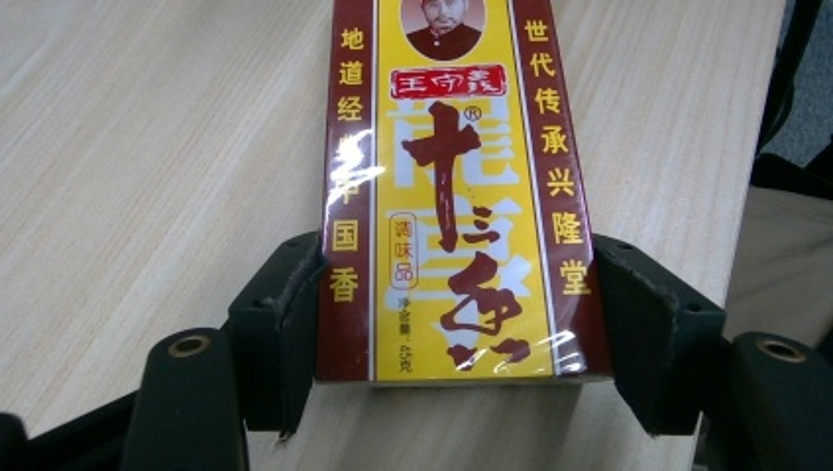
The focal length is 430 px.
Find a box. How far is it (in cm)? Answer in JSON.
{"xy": [460, 303], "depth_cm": 7.6}
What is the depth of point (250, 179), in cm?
12.8
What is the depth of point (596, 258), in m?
0.079
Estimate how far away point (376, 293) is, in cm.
7.7
